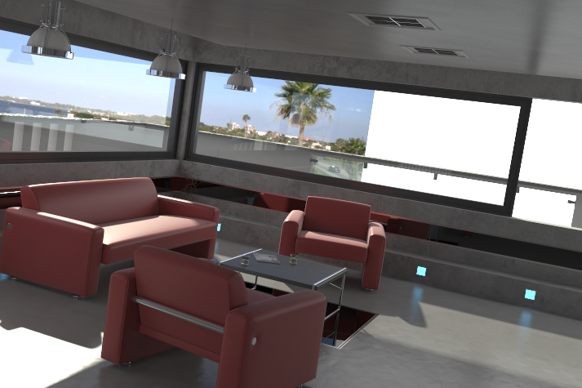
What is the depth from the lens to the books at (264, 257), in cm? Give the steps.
Edge pixels: (254, 256), (278, 259)
True span across the line of sight ≈ 24.4 cm
Span in the image = √((278 - 254)² + (259 - 256)²) = 24 px
Focal length ≈ 720 px
Depth = focal length · true span / span in the image = 720 · 24.4 / 24 = 732.0 cm
